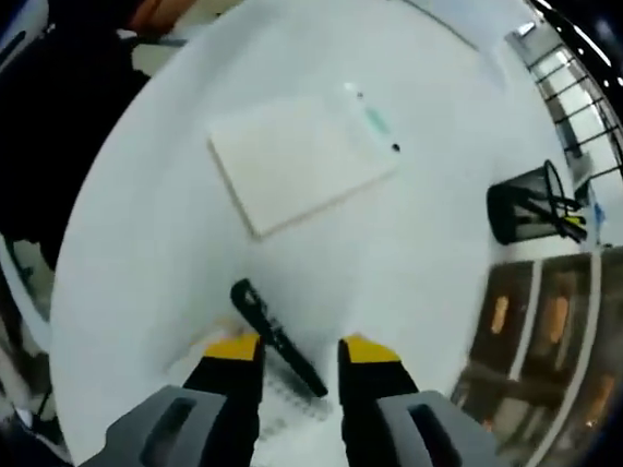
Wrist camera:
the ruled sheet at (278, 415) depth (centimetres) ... 12.4
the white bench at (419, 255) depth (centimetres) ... 17.8
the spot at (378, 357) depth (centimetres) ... 8.6
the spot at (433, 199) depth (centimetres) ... 19.1
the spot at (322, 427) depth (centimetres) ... 13.2
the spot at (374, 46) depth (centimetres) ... 21.5
